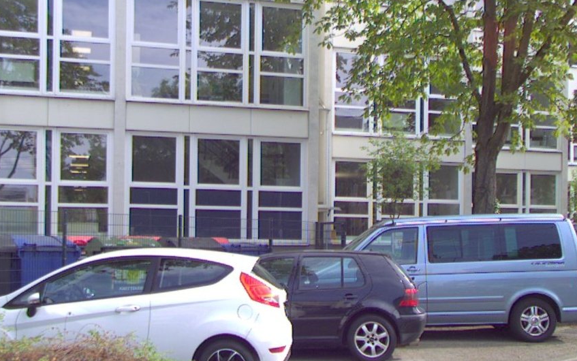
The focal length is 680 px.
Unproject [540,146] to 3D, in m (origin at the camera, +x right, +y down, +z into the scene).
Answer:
(10.08, -1.25, 28.32)

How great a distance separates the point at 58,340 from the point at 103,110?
12.2m

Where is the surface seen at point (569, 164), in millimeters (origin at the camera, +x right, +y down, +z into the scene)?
(11370, -568, 28655)

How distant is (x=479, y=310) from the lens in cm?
1075

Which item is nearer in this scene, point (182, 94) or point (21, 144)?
point (182, 94)

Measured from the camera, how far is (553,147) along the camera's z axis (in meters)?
28.5

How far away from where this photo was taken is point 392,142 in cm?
2151

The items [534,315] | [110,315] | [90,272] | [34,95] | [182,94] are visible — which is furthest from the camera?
[182,94]

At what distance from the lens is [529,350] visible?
9.37 m

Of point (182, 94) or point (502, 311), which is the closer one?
point (502, 311)

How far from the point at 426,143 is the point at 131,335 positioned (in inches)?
668

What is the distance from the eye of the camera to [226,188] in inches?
740

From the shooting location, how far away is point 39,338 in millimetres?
5567

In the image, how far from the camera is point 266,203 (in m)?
19.0

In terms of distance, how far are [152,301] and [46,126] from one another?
12.2 metres

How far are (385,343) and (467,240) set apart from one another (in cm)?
293

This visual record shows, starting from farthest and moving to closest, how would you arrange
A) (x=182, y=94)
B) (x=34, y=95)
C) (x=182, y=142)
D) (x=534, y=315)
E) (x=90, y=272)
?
(x=182, y=142), (x=182, y=94), (x=34, y=95), (x=534, y=315), (x=90, y=272)

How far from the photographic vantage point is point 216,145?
23.2 meters

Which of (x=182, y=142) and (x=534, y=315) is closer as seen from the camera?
(x=534, y=315)

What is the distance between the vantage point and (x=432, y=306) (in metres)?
10.8

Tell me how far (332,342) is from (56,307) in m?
3.75

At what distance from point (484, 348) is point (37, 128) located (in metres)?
12.5

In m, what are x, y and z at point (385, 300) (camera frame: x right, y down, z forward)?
(1.22, 1.49, 8.70)
